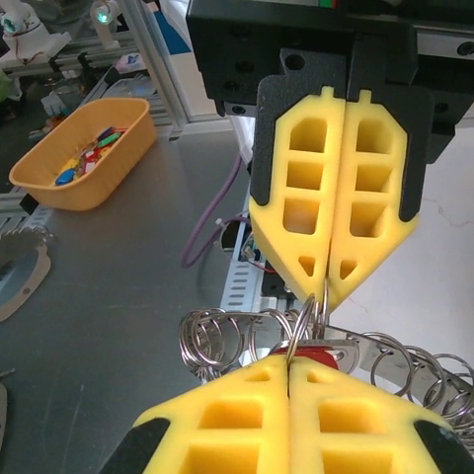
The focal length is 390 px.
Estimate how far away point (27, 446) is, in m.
0.39
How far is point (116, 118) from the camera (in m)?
0.74
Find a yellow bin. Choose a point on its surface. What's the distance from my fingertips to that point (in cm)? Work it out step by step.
Where the fingertips would meet: pixel (291, 375), depth ≈ 9.4 cm
Yellow bin: pixel (36, 172), depth ≈ 65.7 cm
Forward = object depth − fingertip depth = 65.7 − 9.4 = 56.3 cm
Right of the fingertips ≈ -42.7 cm
Down from the fingertips ≈ -14.4 cm
Total distance = √(forward² + right² + down²) = √(56.3² + (-42.7)² + (-14.4)²) = 72.1 cm
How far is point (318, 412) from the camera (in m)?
0.07
